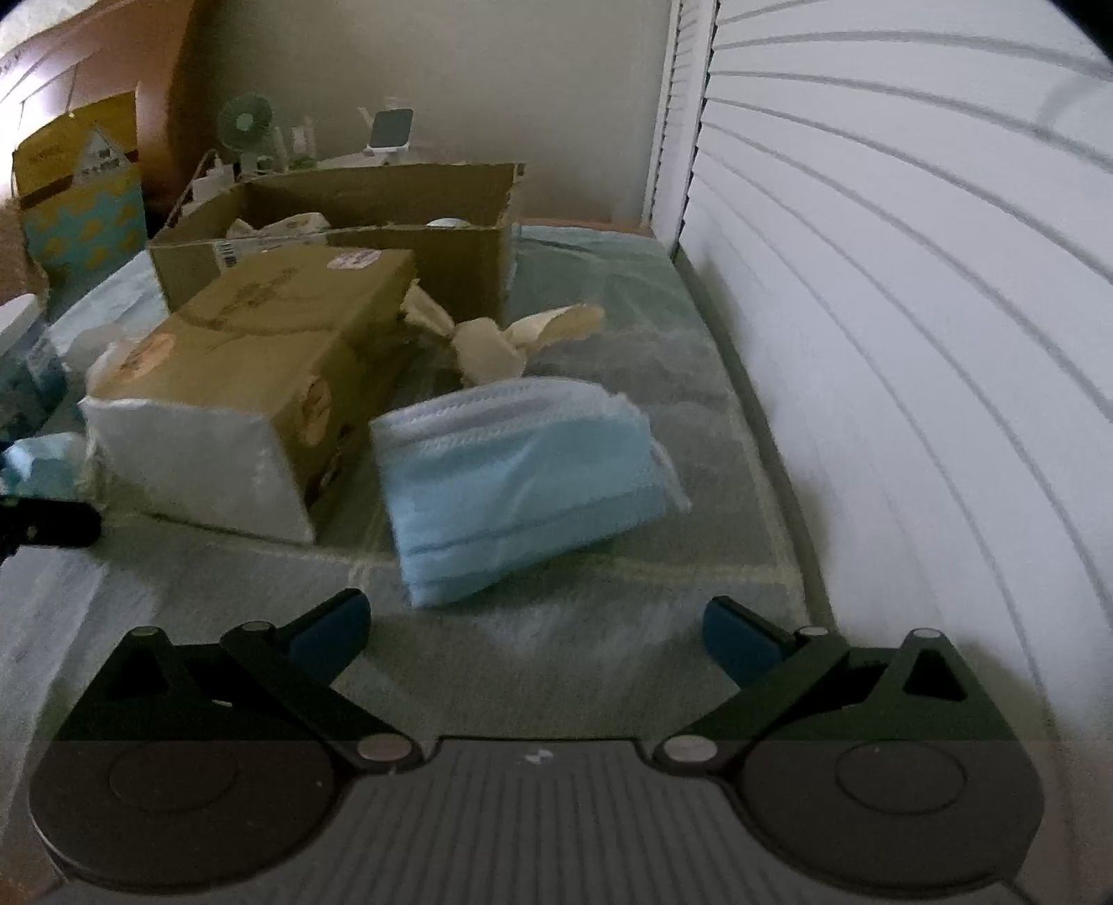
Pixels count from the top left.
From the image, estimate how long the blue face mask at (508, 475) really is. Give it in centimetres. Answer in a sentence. The real-world length of the blue face mask at (508, 475) comes to approximately 8.4 cm.
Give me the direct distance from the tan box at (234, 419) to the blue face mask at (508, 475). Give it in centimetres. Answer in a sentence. The 3D distance between the tan box at (234, 419) and the blue face mask at (508, 475) comes to 8.2 cm.
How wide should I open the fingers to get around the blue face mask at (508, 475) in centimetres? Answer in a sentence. A grasp on the blue face mask at (508, 475) requires a jaw opening of about 5.2 cm.
